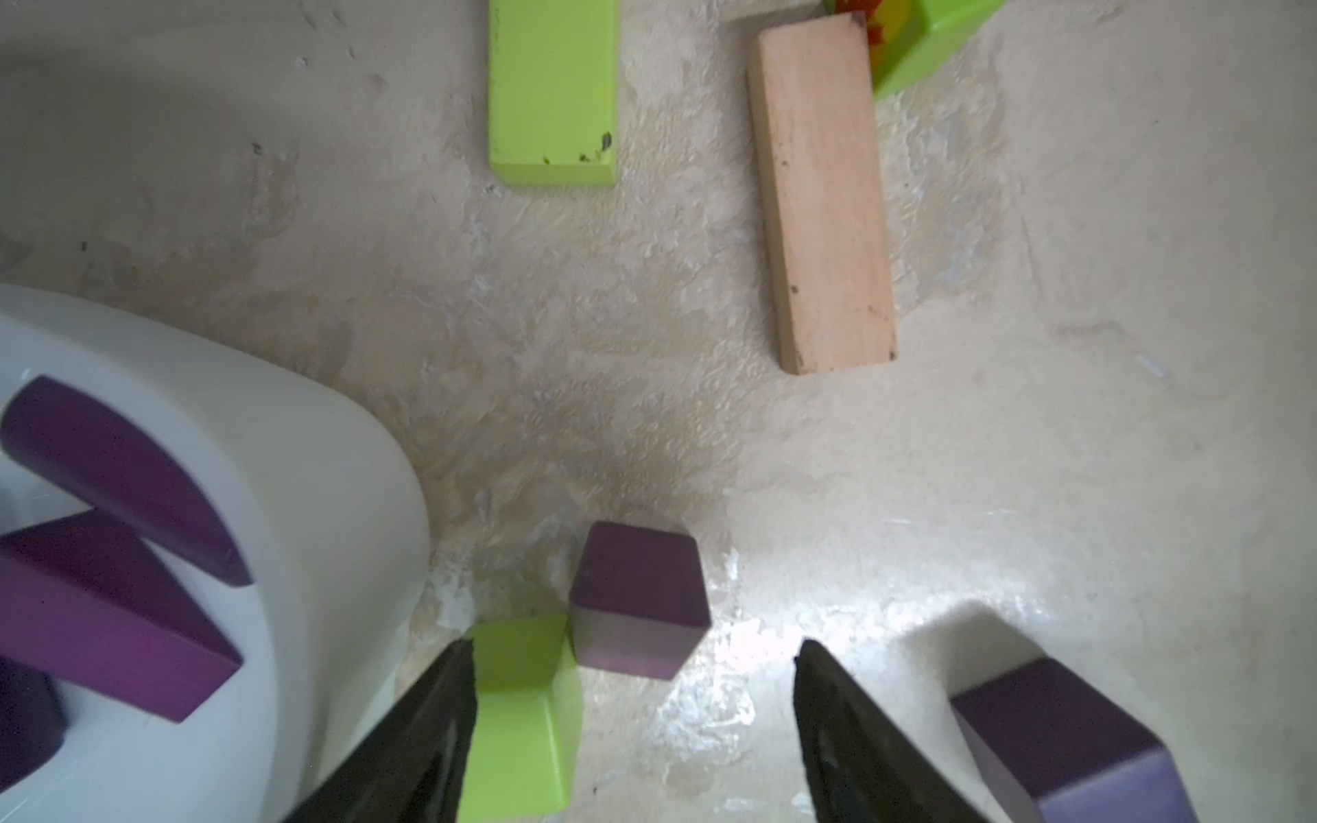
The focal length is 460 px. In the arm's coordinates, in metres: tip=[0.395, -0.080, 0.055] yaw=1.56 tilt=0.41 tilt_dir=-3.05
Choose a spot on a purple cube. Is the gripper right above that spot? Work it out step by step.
Purple cube: at (638, 599)
Going straight down, the gripper lands at: (638, 651)
Gap right in the image ≈ 0.000 m
Gap up in the image ≈ 0.010 m
Image right, in the arm's axes = (cos(yaw), sin(yaw)) = (cos(1.56), sin(1.56)) = (0.011, 1.000)
Image up, in the arm's axes = (-sin(yaw), cos(yaw)) = (-1.000, 0.011)
Move = gap right × image right + gap up × image up = 0.000 × (0.011, 1.000) + 0.010 × (-1.000, 0.011) = (-0.010, 0.000) m
New position = tip + move = (0.395, -0.080) + (-0.010, 0.000) = (0.385, -0.080) m
Length of the move = √((-0.010)² + 0.000²) = 0.010 m
Lined up (within 0.02 m)? 0.010 < 0.02, so yes
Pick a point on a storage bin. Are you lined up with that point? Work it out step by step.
Storage bin: at (342, 455)
Going straight down, the gripper lands at: (638, 651)
Gap right in the image ≈ -0.060 m
Gap up in the image ≈ 0.039 m
Image right, in the arm's axes = (cos(yaw), sin(yaw)) = (cos(1.56), sin(1.56)) = (0.011, 1.000)
Image up, in the arm's axes = (-sin(yaw), cos(yaw)) = (-1.000, 0.011)
Move = gap right × image right + gap up × image up = -0.060 × (0.011, 1.000) + 0.039 × (-1.000, 0.011) = (-0.040, -0.060) m
New position = tip + move = (0.395, -0.080) + (-0.040, -0.060) = (0.355, -0.140) m
Length of the move = √((-0.040)² + (-0.060)²) = 0.072 m
Lined up (within 0.02 m)? 0.072 ≥ 0.02, so no
